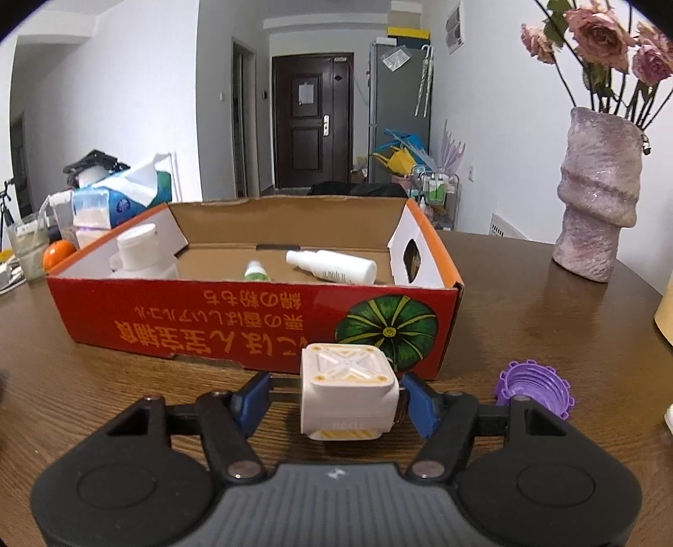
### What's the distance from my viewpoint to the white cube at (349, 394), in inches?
Its depth is about 4.3in.

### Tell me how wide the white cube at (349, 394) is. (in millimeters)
About 36mm across.

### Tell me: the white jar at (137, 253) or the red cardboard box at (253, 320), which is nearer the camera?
I'd say the red cardboard box.

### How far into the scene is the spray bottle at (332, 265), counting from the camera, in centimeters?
I'd say 29.2cm.

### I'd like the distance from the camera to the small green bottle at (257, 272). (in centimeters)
Depth: 27.0cm.

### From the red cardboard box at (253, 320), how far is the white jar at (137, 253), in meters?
Approximately 0.154m.

